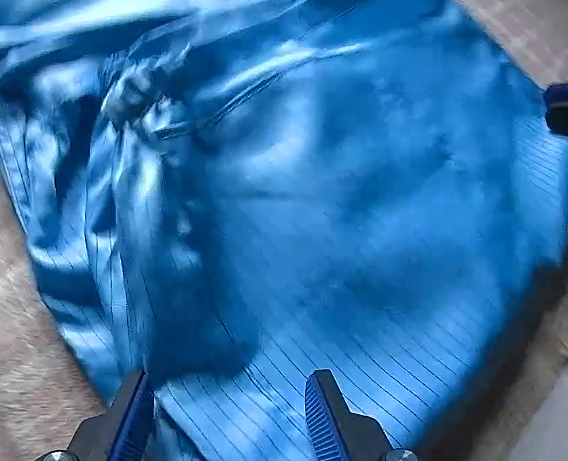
Input: Which one is more distant from the lens: the surface at [361, 451] or the surface at [452, 98]?
Output: surface at [452, 98]
Input: Could you estimate how far the surface at [505, 28] is from the camera? Use cm. Number only.
Output: 29.4
Input: Not the pixel distance, the real one: how far is the surface at [527, 43] from the surface at [452, 98]? Use cm. Number only.
Output: 16.5
Input: What's the distance between the surface at [361, 451] and the surface at [505, 28]? Use cm. Number only.
Output: 35.6
Input: what is distance of the surface at [527, 43] to the camera
Use cm. Number only.
Output: 29.3
Input: how about the surface at [421, 92], is it farther than 11 cm from the camera
(Y/N)
Output: Y
